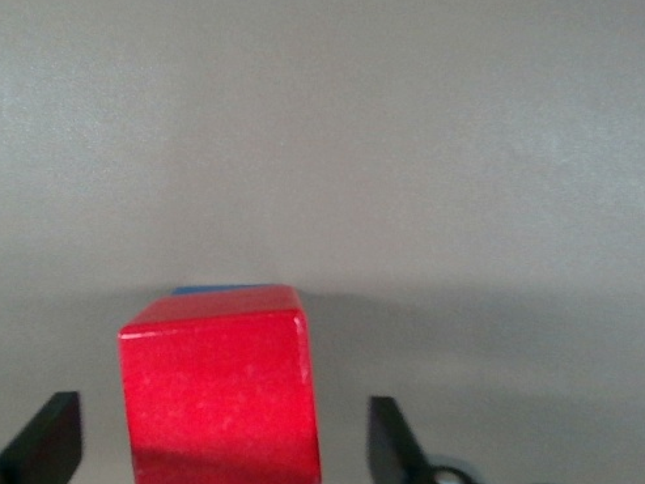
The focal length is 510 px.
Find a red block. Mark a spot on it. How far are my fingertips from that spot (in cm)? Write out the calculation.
Where the fingertips would meet: pixel (230, 410), depth ≈ 16.4 cm
Red block: pixel (219, 394), depth ≈ 13.5 cm
Ahead = object depth - fingertip depth = 13.5 - 16.4 = -2.9 cm
Right of the fingertips ≈ -0.1 cm
Down from the fingertips ≈ -1.5 cm
Distance = √(ahead² + right² + down²) = √((-2.9)² + (-0.1)² + (-1.5)²) = 3.3 cm
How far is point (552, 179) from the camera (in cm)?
22.6
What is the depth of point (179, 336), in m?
0.134
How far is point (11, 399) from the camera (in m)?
0.231
